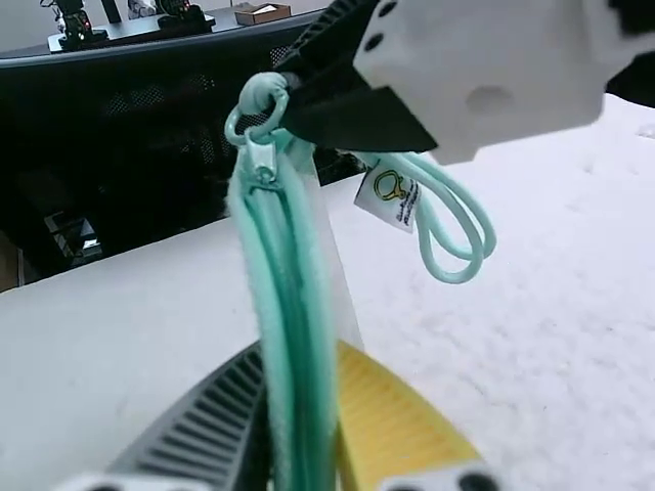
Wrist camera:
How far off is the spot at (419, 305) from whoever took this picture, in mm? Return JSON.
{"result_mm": 382}
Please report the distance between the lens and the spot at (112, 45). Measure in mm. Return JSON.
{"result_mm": 1004}
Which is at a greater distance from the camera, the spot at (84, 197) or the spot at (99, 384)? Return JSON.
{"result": "spot at (84, 197)"}
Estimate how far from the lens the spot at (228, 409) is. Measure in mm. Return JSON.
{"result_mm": 94}
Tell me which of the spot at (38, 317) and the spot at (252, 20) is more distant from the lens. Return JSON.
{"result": "spot at (252, 20)"}
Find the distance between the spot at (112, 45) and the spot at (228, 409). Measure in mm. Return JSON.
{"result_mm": 1117}
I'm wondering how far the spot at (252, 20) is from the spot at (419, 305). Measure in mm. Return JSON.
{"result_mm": 1254}
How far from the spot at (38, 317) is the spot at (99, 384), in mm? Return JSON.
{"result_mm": 126}
